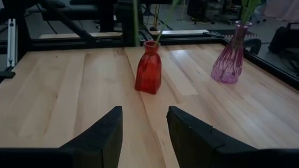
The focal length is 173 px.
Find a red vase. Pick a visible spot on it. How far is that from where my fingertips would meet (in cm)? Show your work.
Where the fingertips would meet: at (147, 113), depth ~ 10.9 cm
Red vase: at (149, 67), depth ~ 37.2 cm
Forward = object depth - fingertip depth = 37.2 - 10.9 = 26.3 cm
Right of the fingertips ~ 2.9 cm
Down from the fingertips ~ -5.3 cm
Straight-line distance = sqrt(forward**2 + right**2 + down**2) = sqrt(26.3**2 + 2.9**2 + (-5.3)**2) = 27.0 cm
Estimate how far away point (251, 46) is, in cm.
59.8
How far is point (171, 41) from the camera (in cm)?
64.8
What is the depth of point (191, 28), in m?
3.558
